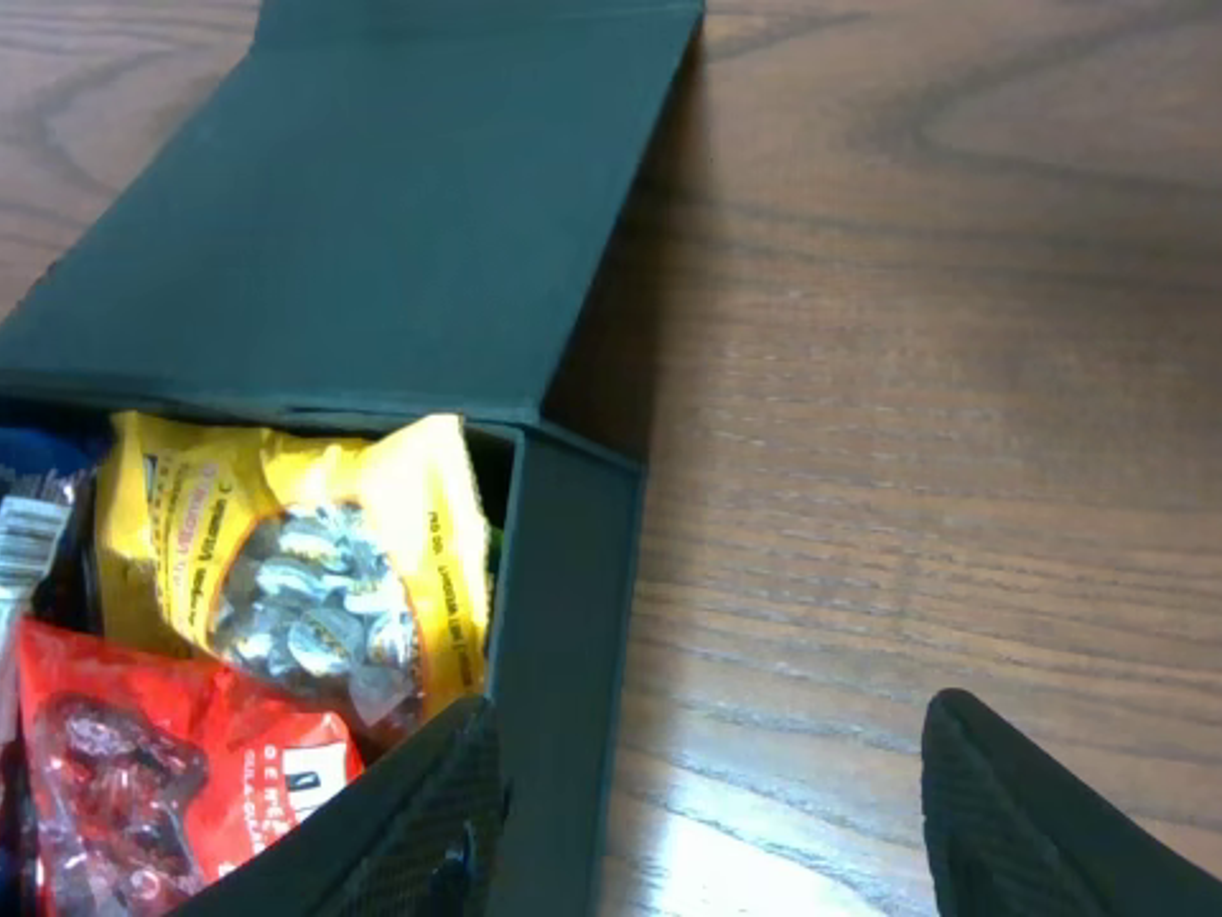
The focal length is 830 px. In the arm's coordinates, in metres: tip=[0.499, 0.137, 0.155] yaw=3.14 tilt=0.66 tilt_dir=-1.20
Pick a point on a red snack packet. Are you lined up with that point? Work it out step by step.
Red snack packet: pixel (184, 765)
Going straight down, the gripper lands at: (849, 666)
Gap right in the image ≈ -0.173 m
Gap up in the image ≈ -0.026 m
Image right, in the arm's axes = (cos(yaw), sin(yaw)) = (cos(3.14), sin(3.14)) = (-1.000, 0.002)
Image up, in the arm's axes = (-sin(yaw), cos(yaw)) = (-0.002, -1.000)
Move = gap right × image right + gap up × image up = -0.173 × (-1.000, 0.002) + (-0.026) × (-0.002, -1.000) = (0.173, 0.026) m
Goal = tip + move = (0.499, 0.137) + (0.173, 0.026) = (0.672, 0.163) m
Distance to move = √(0.173² + 0.026²) = 0.175 m
Lined up (within 0.02 m)? 0.175 ≥ 0.02, so no
